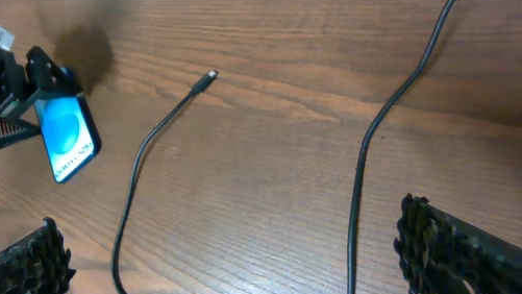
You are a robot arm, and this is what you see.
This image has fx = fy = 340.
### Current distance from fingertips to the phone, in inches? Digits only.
14.8

